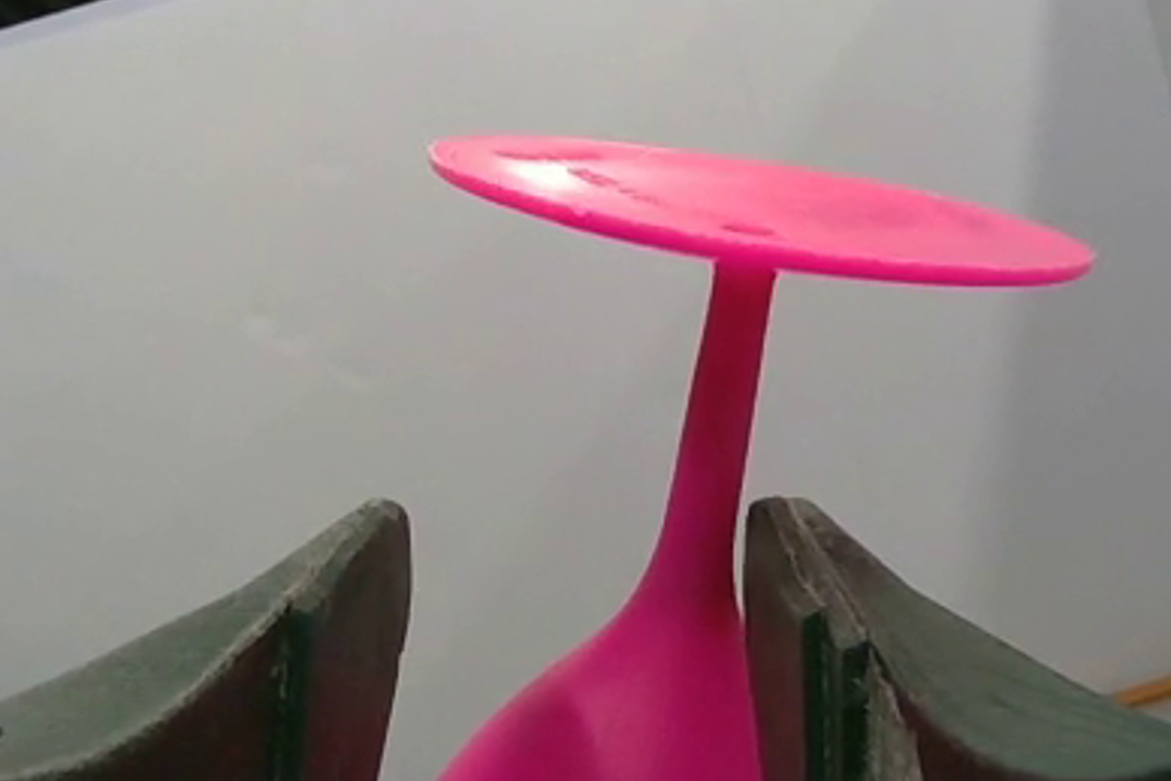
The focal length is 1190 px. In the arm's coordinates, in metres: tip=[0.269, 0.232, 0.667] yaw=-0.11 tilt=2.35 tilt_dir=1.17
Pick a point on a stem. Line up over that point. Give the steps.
Stem: at (689, 565)
Spot straight below the gripper: (616, 650)
Offset right in the image ≈ 0.011 m
Offset up in the image ≈ -0.003 m
Image right, in the arm's axes = (cos(yaw), sin(yaw)) = (cos(-0.11), sin(-0.11)) = (0.994, -0.110)
Image up, in the arm's axes = (-sin(yaw), cos(yaw)) = (0.110, 0.994)
Move = offset right × image right + offset up × image up = 0.011 × (0.994, -0.110) + (-0.003) × (0.110, 0.994) = (0.011, -0.004) m
Target = tip + move = (0.269, 0.232) + (0.011, -0.004) = (0.280, 0.228) m
Length of the move = √(0.011² + (-0.004)²) = 0.012 m
Lined up before the move (within 0.02 m)? 0.012 < 0.02, so yes
